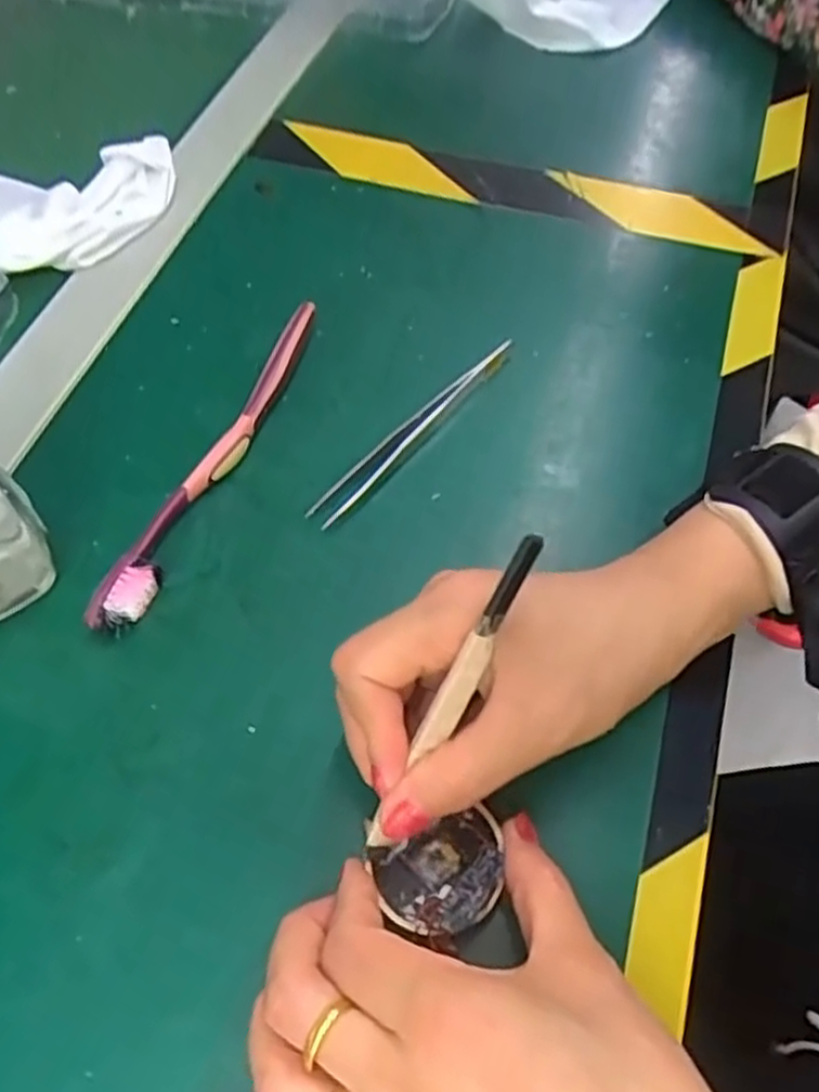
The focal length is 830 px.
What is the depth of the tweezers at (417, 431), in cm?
35.8
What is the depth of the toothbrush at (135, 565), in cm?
35.1
